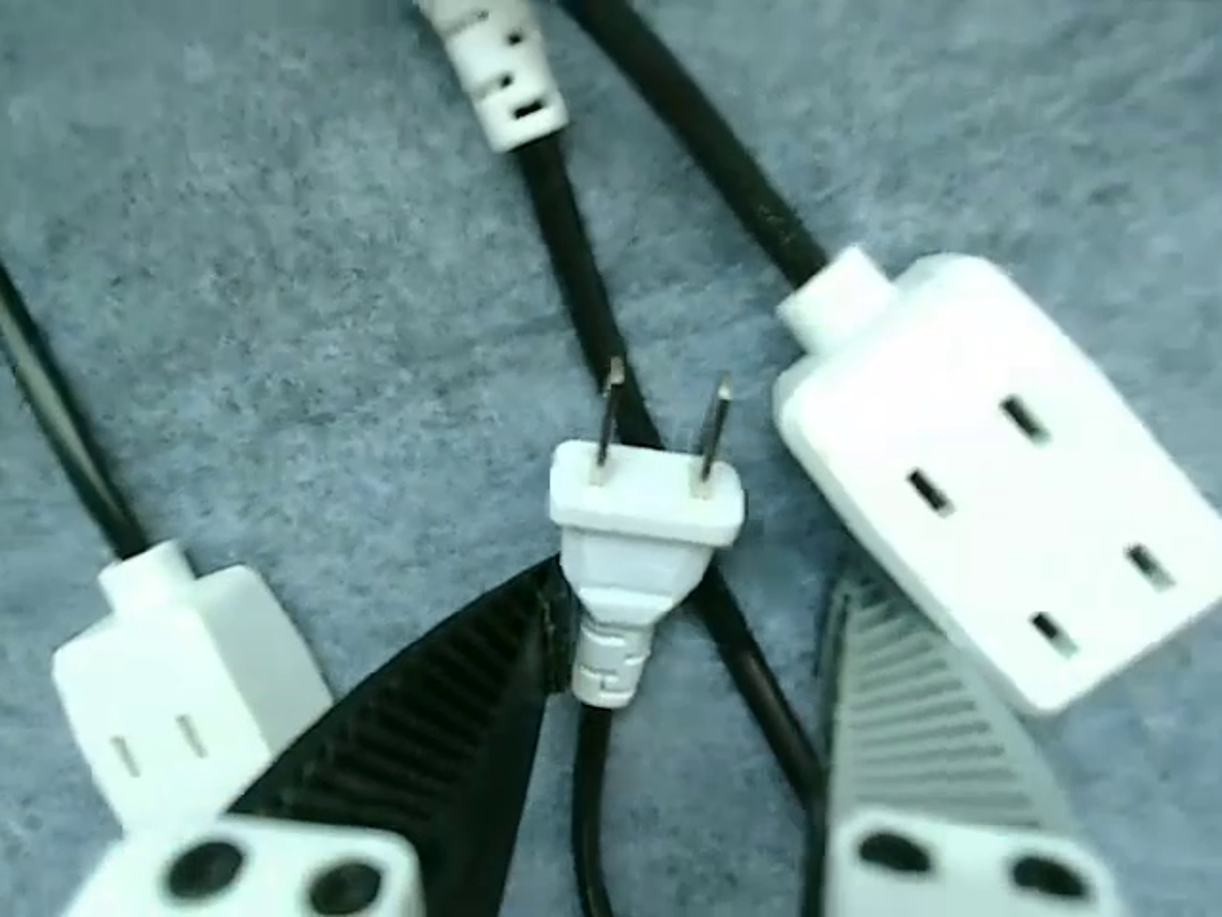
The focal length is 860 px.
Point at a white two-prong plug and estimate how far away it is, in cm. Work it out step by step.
Location: (642, 516)
Endpoints: (561, 541), (743, 518)
Size in the image = √((743 - 561)² + (541 - 518)²) = 183 px
Physical size ≈ 2.4 cm
Distance from the camera = focal length × physical size / size in the image = 860 × 2.4 / 183 = 11.3 cm
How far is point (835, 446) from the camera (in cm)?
10.2
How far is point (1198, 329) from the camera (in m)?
0.105
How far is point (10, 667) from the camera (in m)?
0.144
